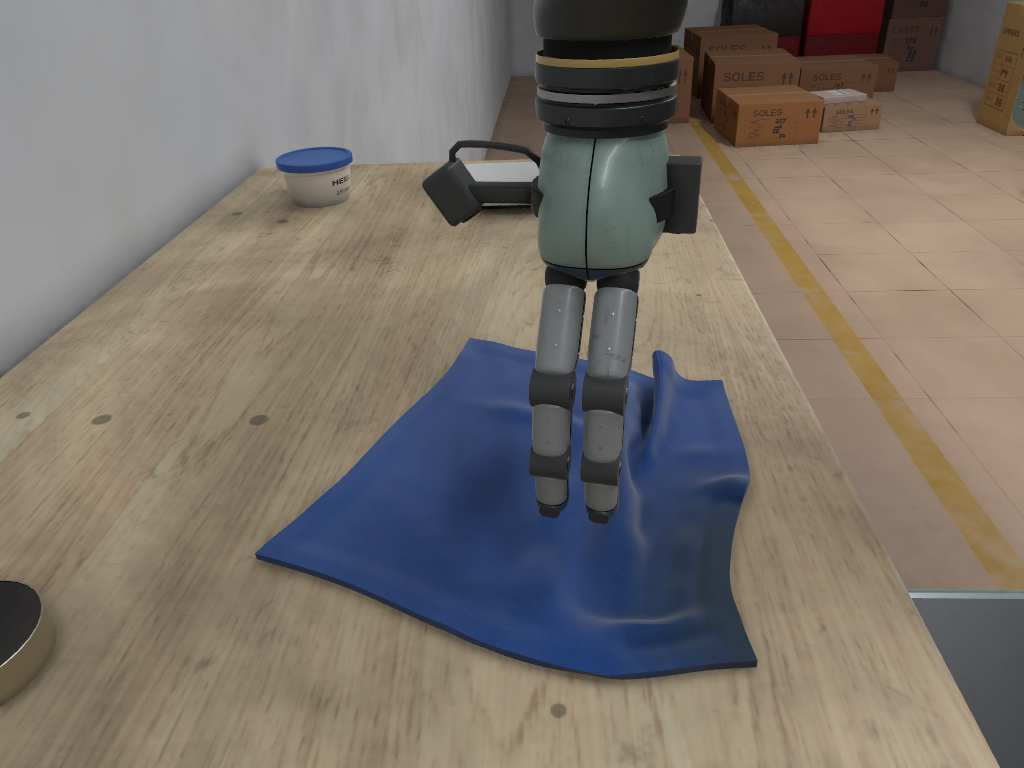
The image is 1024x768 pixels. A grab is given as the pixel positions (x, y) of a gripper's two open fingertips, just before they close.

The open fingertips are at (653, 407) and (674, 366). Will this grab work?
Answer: No

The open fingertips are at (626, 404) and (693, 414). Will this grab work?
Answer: Yes

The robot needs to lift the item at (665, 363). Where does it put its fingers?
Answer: [[632, 403], [686, 415]]

